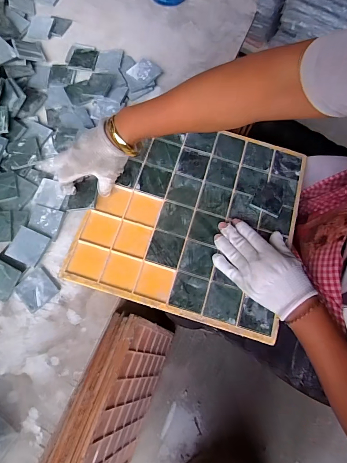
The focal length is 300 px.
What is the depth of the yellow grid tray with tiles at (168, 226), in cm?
47.7
